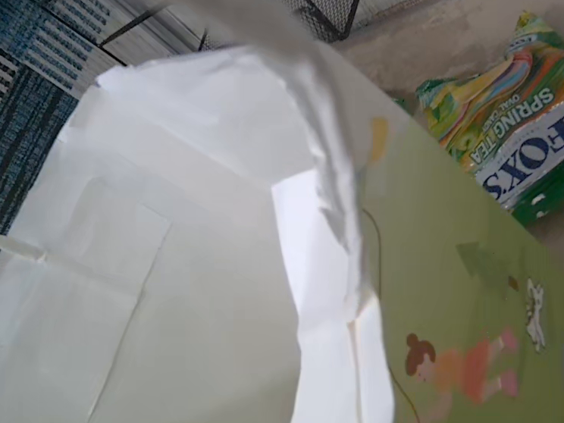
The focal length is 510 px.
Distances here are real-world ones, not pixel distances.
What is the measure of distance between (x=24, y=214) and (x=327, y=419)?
15.5 cm

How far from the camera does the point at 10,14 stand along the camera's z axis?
728 millimetres

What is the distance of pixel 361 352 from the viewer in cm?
10.3

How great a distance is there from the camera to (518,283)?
0.531ft

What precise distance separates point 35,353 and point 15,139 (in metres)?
0.580

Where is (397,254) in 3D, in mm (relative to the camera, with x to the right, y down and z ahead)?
(28, 10, 120)

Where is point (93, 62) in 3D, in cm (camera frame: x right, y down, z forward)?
(-25.5, -18.8, 78.6)

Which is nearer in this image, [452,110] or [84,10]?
[452,110]

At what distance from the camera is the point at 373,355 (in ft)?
0.335

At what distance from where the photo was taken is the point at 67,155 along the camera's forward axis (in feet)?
0.700

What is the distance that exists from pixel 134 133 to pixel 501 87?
0.260 m

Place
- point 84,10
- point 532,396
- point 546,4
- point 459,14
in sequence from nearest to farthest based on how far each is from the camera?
point 532,396, point 546,4, point 459,14, point 84,10

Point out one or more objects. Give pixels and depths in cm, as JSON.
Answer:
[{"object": "green Spring Tea packet", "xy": [534, 142], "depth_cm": 33.1}]

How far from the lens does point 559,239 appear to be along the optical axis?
31.7 centimetres

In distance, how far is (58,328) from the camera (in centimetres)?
20.9

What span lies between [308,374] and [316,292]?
0.018 metres

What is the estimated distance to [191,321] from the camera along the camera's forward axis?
23.2 cm

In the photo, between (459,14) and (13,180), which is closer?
(459,14)
